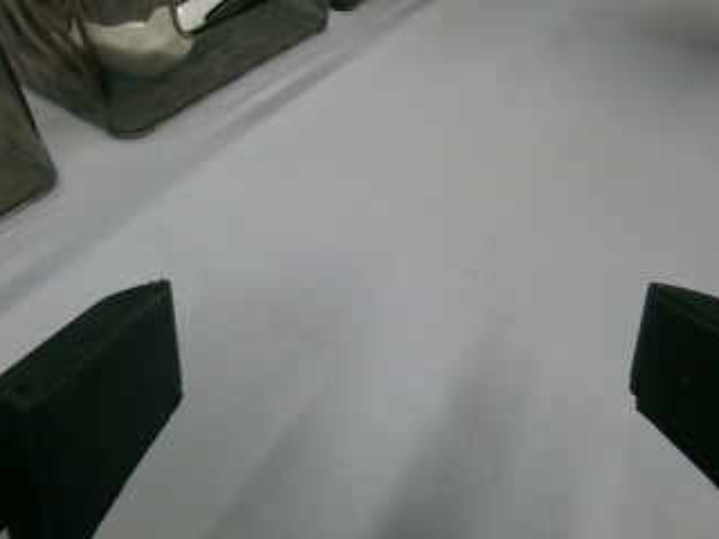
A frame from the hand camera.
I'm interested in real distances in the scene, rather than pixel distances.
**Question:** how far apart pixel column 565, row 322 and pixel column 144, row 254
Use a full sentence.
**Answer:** Measured in 3D, the distance from pixel column 565, row 322 to pixel column 144, row 254 is 14.5 cm.

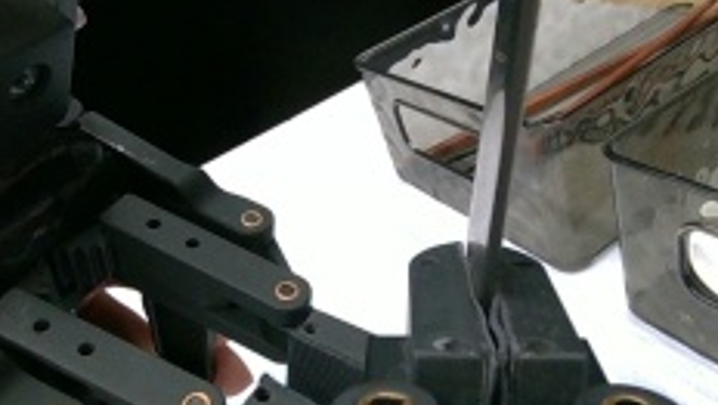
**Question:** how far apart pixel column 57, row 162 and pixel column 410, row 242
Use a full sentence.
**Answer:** Measured in 3D, the distance from pixel column 57, row 162 to pixel column 410, row 242 is 21.6 cm.

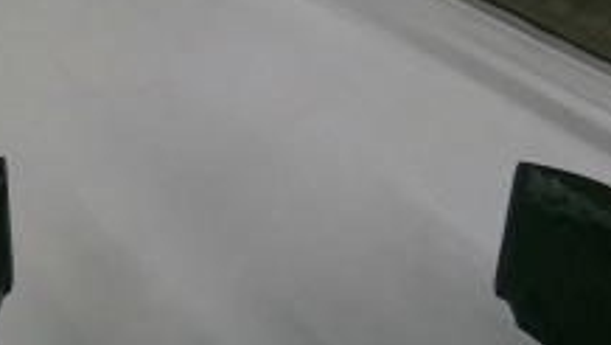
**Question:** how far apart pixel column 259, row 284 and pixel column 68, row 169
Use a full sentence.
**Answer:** Measured in 3D, the distance from pixel column 259, row 284 to pixel column 68, row 169 is 5.8 cm.

